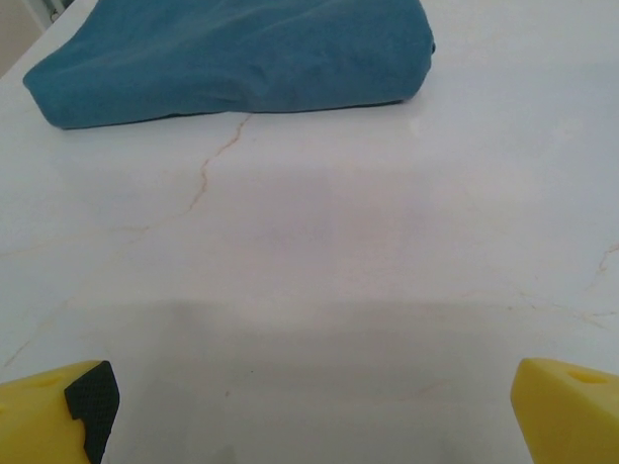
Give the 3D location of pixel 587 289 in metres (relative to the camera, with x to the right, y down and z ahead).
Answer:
(0.106, 0.022, 0.152)

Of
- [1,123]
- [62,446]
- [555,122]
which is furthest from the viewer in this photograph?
[1,123]

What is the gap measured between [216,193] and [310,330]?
0.087 metres

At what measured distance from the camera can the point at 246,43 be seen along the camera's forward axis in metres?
0.219

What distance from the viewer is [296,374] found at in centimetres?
14.2

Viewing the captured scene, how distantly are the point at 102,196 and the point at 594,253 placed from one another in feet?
0.751

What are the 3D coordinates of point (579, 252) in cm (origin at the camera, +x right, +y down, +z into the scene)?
(11.0, 0.8, 16.2)

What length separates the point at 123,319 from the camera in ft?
0.528

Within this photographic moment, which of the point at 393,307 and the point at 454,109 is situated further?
the point at 454,109

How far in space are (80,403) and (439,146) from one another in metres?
0.187

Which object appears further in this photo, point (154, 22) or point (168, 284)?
point (154, 22)

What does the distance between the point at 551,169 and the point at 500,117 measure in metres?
0.042

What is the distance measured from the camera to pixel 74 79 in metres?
0.219

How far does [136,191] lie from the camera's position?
0.205 metres

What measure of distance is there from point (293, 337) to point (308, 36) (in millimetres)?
159

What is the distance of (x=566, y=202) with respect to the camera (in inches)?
6.98

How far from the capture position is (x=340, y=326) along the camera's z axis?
152 millimetres

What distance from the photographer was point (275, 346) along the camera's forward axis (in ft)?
0.490

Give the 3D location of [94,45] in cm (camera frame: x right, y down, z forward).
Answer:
(-13.6, -11.7, 24.7)

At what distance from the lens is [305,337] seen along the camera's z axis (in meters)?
0.150

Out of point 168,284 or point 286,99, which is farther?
point 286,99

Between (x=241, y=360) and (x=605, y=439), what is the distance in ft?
0.364

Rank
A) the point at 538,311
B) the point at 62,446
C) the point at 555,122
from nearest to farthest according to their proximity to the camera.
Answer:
the point at 62,446, the point at 538,311, the point at 555,122
